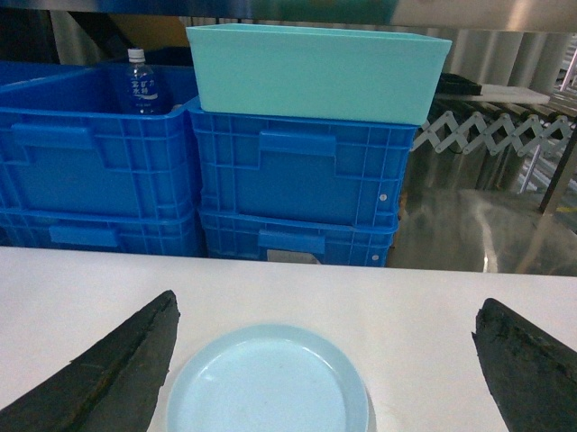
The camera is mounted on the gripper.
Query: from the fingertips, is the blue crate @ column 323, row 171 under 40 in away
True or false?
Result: True.
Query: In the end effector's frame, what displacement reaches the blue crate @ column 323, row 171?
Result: Right by 1.1 in, down by 4.9 in, forward by 16.2 in.
